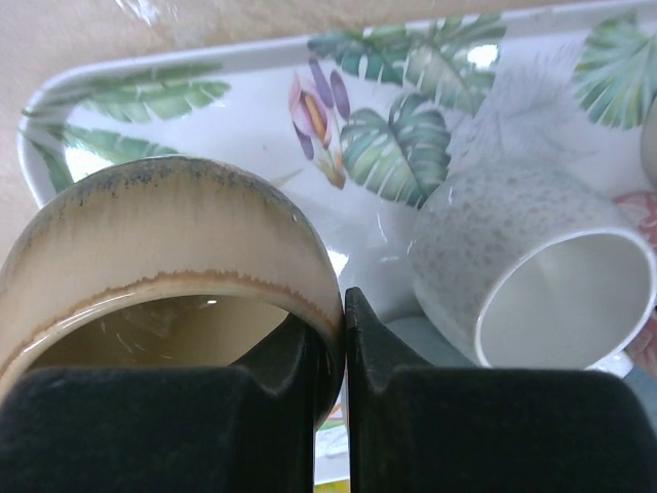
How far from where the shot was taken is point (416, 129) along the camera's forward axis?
0.205m

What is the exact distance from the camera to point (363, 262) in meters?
0.237

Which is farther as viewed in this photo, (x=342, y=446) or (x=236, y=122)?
(x=342, y=446)

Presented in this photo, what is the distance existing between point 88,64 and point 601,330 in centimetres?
25.9

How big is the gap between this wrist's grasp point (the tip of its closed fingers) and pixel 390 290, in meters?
0.105

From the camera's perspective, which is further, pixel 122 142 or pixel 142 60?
pixel 122 142

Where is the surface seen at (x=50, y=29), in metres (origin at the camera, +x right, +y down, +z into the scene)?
(-0.121, -0.095, 0.170)

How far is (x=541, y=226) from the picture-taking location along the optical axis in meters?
0.146

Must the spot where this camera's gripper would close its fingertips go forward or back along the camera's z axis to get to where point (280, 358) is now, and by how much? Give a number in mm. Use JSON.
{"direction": "back", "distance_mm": 67}

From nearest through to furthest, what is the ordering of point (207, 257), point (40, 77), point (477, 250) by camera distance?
point (207, 257) < point (477, 250) < point (40, 77)

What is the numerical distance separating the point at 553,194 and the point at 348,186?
99mm

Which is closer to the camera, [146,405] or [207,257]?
[146,405]

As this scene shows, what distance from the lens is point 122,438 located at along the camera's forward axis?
0.031 m

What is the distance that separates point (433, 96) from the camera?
19.9 centimetres

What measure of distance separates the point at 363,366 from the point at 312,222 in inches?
5.97

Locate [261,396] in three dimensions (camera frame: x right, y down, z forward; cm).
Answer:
(-0.7, 1.4, 3.8)

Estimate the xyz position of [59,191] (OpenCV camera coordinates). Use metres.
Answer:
(-0.132, -0.029, 0.191)

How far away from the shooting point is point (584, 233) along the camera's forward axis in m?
0.142

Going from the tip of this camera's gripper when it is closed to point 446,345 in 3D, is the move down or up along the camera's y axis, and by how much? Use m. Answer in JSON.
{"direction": "down", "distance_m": 0.034}

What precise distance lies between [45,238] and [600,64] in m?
0.249

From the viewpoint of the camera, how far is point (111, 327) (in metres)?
0.135

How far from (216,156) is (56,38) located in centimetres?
8.0

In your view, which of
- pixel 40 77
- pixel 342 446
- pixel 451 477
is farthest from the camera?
pixel 342 446

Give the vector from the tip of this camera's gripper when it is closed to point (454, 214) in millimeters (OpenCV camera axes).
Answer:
(52, -32, 24)

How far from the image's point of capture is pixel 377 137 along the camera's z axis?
0.205 m

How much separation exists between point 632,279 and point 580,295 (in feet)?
0.101

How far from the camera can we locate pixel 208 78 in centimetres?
18.3
